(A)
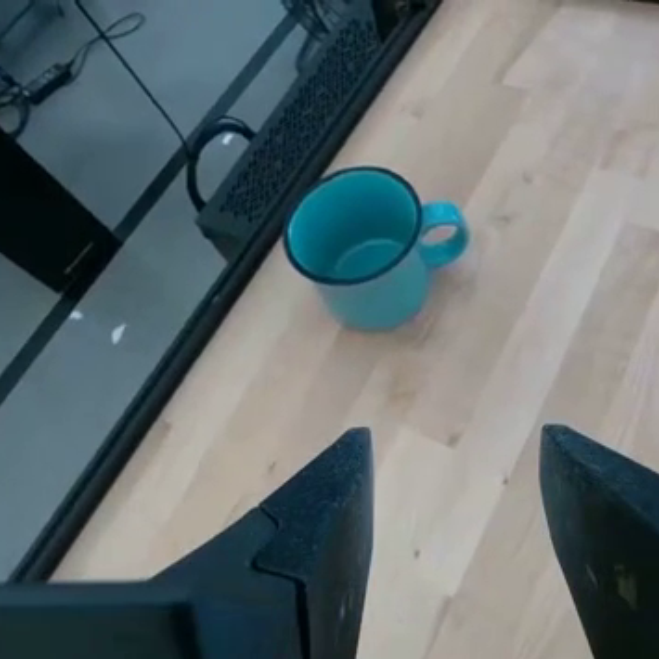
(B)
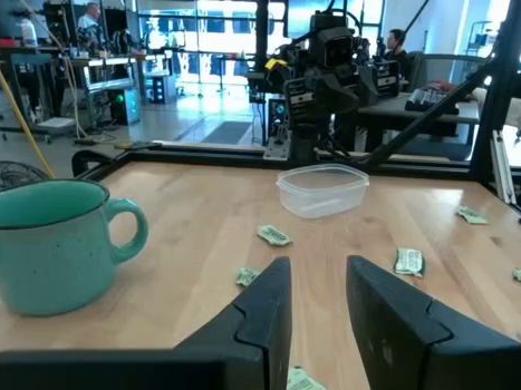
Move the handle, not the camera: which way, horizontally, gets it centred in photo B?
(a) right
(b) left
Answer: (a) right
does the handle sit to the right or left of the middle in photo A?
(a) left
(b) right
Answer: (b) right
